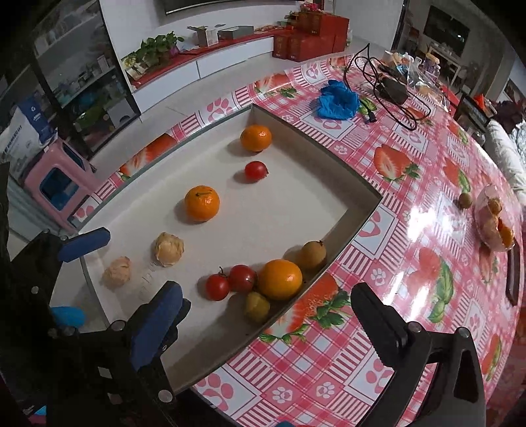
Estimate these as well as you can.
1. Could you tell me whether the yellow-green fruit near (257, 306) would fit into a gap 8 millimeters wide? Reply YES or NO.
NO
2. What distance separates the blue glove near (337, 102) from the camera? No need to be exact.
293 millimeters
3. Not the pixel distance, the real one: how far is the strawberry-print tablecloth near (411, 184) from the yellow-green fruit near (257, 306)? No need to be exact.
259 millimeters
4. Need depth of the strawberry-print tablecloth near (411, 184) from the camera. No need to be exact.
230 millimeters
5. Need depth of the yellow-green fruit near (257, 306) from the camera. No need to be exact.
149 millimeters
